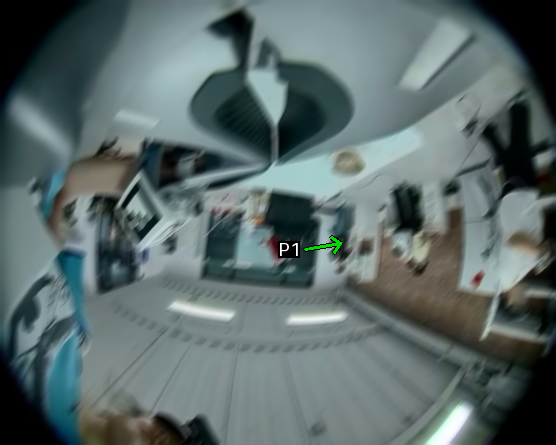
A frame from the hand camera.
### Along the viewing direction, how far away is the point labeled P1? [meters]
2.8

